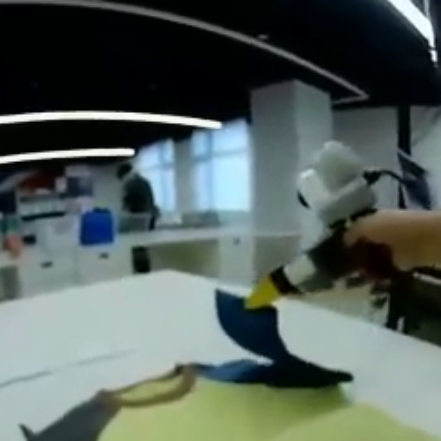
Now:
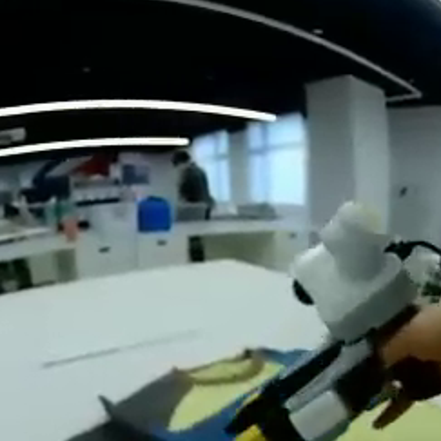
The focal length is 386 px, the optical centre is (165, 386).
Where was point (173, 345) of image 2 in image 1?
[103, 365]
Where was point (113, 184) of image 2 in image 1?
[58, 197]
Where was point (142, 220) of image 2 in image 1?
[85, 234]
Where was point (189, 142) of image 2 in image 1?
[134, 152]
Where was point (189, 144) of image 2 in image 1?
[134, 154]
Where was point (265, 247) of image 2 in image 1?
[209, 255]
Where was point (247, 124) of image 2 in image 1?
[192, 132]
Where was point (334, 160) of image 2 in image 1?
[279, 165]
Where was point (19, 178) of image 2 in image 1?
out of view
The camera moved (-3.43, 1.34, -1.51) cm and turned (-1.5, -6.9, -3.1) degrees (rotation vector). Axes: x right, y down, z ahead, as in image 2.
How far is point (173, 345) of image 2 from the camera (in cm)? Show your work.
Match in image 1: (103, 365)
Lens distortion: small
Without the rotation = (103, 365) rotated by (1.5, 6.9, 3.1) degrees = (151, 353)
Parallax in x = 151 - 173 = -22 px
Pixels from centre = 151 - 165 = -14 px
Depth = (focal length * move right - pixels from centre * move ahead) / parallax = (386 * (-3.43) - (-14) * (-1.51)) / (-22) = (-1323.98 - 21.14) / (-22) = -1345.12 / (-22) = 61.1 cm
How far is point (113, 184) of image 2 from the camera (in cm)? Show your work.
Match in image 1: (58, 197)
Lens distortion: too large to triangulate
Estimated depth: about 523.6 cm
